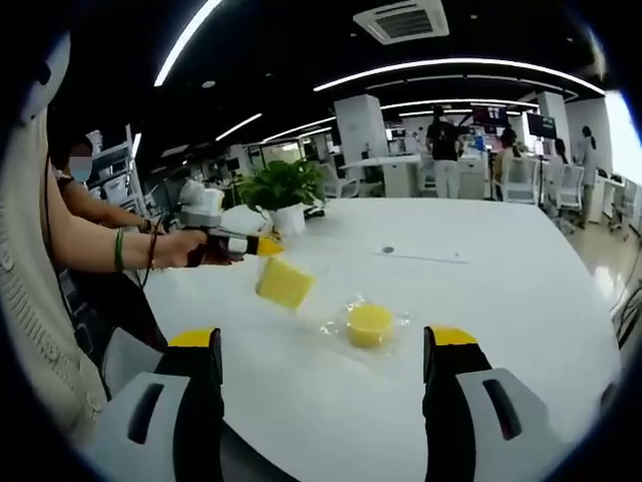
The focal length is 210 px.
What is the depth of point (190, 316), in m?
0.486
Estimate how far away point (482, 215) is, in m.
0.698
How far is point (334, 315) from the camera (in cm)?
42.3
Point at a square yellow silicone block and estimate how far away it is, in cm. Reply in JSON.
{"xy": [284, 285], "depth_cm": 36.5}
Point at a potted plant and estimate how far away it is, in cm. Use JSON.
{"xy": [279, 190], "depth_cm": 74.6}
